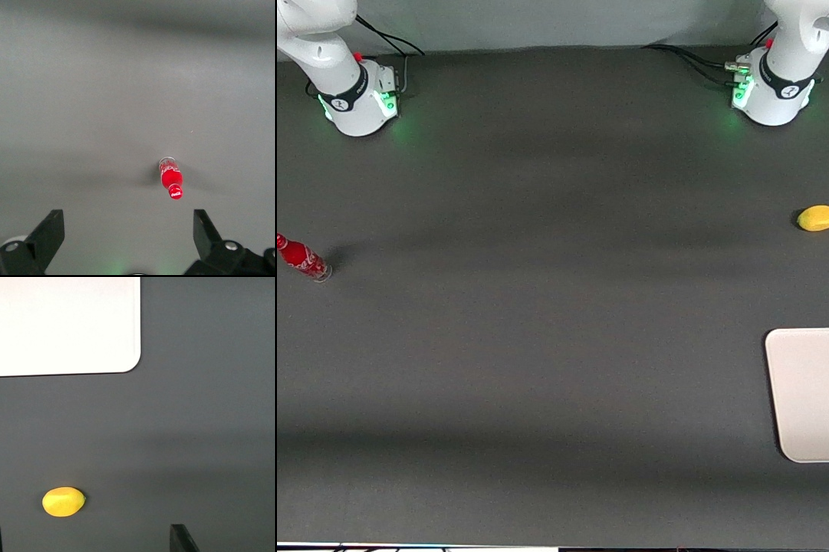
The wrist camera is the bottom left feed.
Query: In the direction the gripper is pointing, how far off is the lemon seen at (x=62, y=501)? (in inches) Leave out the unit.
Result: 15
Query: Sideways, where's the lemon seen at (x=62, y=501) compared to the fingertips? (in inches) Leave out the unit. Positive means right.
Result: -3
